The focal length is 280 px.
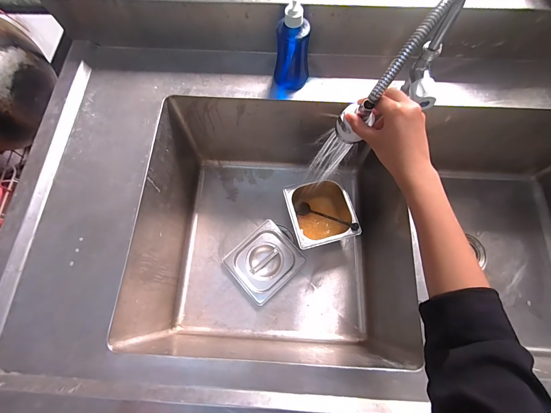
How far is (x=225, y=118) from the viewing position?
0.681 meters

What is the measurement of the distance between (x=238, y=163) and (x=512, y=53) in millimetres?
741

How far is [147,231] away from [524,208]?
1.103 meters

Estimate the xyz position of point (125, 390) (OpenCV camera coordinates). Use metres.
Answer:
(-0.225, 0.276, 0.414)

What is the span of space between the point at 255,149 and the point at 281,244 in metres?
0.296

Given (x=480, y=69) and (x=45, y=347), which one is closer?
(x=45, y=347)

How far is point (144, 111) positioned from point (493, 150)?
0.941 meters

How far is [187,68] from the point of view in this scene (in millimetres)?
635

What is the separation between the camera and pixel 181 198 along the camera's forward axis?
767mm

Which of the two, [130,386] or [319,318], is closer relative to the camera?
[130,386]

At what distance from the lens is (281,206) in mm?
850

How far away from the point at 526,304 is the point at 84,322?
3.524 ft

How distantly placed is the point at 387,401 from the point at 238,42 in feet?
2.403

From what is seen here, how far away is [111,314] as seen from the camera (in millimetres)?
456

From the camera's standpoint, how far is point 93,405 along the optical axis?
0.408 m

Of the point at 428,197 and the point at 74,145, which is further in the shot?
the point at 74,145

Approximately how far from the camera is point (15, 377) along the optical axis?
0.426m

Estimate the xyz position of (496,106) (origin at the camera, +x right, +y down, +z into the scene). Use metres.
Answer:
(0.489, -0.222, 0.612)

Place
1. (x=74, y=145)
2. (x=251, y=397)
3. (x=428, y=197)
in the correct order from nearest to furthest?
1. (x=428, y=197)
2. (x=251, y=397)
3. (x=74, y=145)

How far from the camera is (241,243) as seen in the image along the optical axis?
800 mm

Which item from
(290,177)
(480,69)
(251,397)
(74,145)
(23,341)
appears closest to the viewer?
(251,397)

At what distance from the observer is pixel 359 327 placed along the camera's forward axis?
0.736 m

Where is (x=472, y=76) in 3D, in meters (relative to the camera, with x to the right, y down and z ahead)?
(0.457, -0.300, 0.640)
